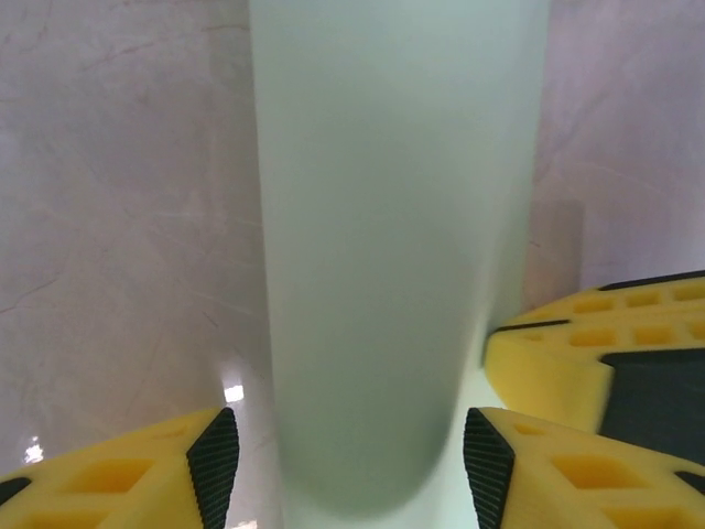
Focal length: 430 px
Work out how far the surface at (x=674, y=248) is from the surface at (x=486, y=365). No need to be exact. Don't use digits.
Ninety-four millimetres

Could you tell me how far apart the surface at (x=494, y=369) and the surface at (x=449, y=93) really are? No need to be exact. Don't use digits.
Seventy-seven millimetres

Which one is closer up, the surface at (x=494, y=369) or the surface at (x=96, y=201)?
The surface at (x=96, y=201)

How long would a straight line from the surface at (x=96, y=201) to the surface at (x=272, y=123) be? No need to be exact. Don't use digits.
Thirty-six millimetres

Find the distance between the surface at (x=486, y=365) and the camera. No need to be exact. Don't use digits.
One hundred twenty-nine millimetres

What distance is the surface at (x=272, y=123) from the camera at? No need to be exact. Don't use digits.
Eighty-seven millimetres

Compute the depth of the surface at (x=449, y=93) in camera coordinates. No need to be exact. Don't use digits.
One hundred two millimetres

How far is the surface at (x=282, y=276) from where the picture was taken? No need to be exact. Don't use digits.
Ninety-six millimetres

